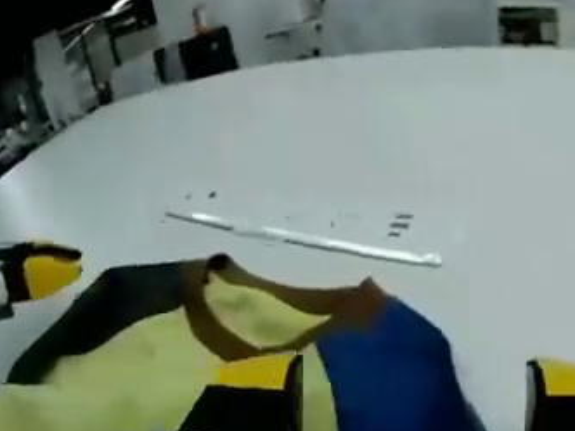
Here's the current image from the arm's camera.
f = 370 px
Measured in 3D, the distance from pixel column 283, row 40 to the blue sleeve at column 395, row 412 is 116 inches.
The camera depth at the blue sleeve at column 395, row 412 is 5 inches.
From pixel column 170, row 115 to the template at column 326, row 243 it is 27 inches.
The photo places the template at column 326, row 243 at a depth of 10 inches.
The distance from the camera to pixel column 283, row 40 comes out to 106 inches.
